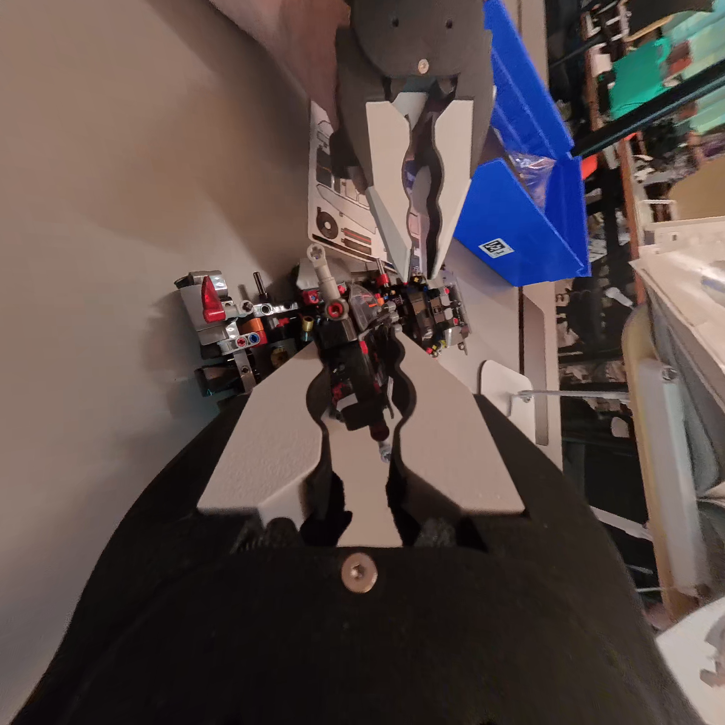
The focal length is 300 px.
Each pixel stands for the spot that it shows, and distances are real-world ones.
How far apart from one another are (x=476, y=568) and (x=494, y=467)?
2.6cm

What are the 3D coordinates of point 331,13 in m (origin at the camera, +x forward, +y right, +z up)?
(0.184, -0.019, 0.211)

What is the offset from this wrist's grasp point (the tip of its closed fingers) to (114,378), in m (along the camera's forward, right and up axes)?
(0.008, -0.131, -0.023)

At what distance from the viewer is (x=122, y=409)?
6.34 inches

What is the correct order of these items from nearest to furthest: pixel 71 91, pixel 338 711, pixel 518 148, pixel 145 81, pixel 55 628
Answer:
pixel 338 711 → pixel 55 628 → pixel 71 91 → pixel 145 81 → pixel 518 148

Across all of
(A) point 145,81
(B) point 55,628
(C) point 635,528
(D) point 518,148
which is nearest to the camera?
(B) point 55,628

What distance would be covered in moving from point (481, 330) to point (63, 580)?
441 millimetres

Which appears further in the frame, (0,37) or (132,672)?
(0,37)

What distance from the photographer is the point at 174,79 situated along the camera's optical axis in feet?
0.65

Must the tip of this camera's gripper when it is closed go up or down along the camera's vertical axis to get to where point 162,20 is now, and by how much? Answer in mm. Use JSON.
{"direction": "up", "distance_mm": 206}

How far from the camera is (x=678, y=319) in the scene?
25.4 centimetres

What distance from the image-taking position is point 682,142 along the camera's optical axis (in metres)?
3.45

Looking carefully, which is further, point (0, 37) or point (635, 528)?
point (635, 528)

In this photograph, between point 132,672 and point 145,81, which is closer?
point 132,672

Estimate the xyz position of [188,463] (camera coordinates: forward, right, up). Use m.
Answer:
(0.072, -0.041, -0.024)

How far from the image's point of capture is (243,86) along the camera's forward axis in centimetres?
22.8

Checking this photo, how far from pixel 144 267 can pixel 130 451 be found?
4.03 inches

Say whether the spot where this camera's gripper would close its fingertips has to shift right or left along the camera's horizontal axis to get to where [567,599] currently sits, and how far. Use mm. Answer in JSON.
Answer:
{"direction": "right", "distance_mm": 33}

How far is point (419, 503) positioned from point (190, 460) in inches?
2.17

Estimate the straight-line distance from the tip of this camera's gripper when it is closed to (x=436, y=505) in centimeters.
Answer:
9.9

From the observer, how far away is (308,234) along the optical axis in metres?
0.25

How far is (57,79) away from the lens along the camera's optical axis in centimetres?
15.9

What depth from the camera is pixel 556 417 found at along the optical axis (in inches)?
22.39

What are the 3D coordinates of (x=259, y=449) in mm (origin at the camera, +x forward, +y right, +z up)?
(75, -25, -22)

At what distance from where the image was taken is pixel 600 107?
1833mm

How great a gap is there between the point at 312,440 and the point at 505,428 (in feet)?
0.17

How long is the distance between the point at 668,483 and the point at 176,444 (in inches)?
15.77
